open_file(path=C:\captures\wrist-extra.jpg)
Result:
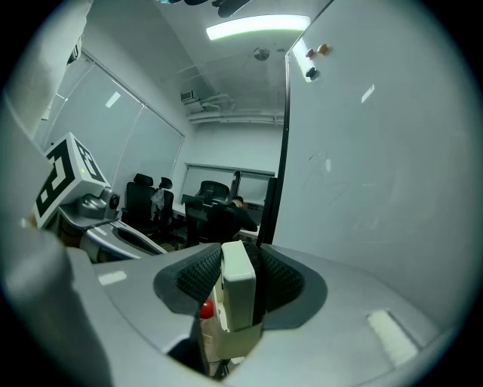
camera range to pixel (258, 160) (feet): 7
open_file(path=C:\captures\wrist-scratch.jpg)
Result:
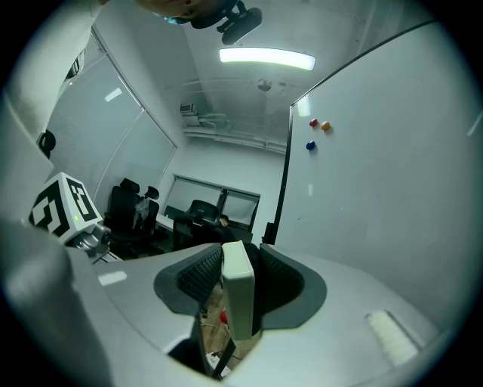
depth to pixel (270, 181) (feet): 7
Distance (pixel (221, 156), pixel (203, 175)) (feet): 2
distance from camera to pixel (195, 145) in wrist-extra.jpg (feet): 8
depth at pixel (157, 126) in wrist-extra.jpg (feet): 6
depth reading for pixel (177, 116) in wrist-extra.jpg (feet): 7
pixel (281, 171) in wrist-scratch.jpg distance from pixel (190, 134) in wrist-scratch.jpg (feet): 8
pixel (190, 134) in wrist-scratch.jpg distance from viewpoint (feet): 8
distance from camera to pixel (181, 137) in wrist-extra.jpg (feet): 7
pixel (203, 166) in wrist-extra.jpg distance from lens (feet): 8
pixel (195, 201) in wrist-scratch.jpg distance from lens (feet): 3
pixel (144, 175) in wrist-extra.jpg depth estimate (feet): 5
